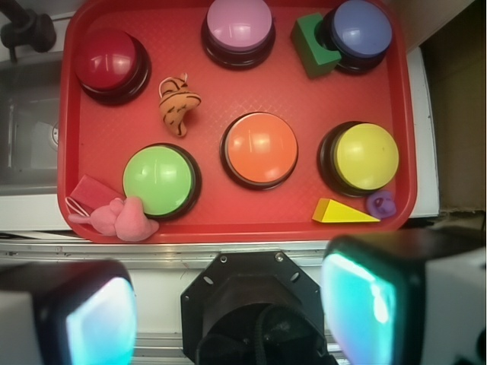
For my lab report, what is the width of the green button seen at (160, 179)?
It's about 7.1 centimeters across.
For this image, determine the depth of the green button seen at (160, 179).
About 25.5 centimeters from the camera.
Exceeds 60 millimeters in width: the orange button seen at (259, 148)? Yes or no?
Yes.
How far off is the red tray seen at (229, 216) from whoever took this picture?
About 28.7 centimeters from the camera.
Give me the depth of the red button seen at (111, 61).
Close to 25.8 centimeters.
